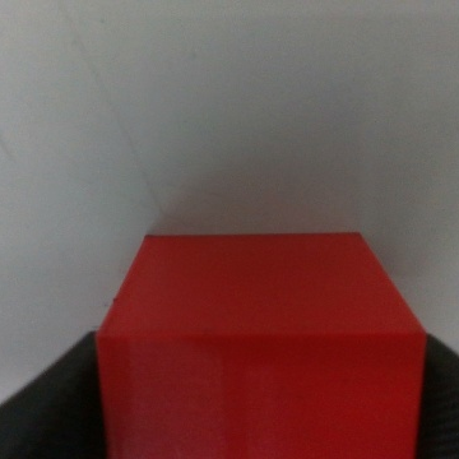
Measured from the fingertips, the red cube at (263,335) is 3 centimeters away.
